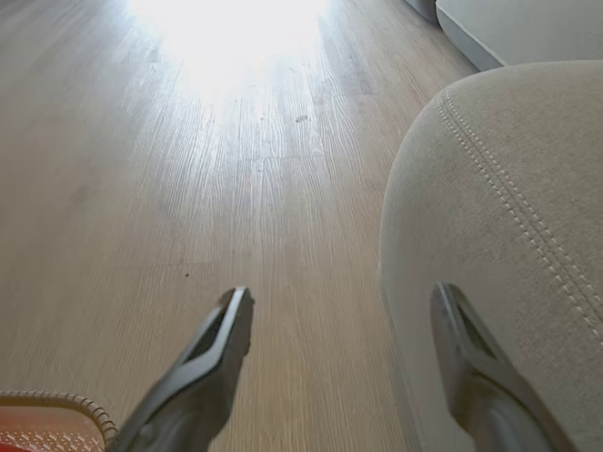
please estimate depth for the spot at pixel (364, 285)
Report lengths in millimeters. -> 657 mm.
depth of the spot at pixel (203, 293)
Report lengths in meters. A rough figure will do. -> 0.66 m.
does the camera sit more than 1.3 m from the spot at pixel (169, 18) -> Yes.
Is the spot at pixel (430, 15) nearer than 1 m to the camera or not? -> No.
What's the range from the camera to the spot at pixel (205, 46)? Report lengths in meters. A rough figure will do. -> 1.51 m.
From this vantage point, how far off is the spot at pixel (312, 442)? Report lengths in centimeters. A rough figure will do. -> 49 cm.
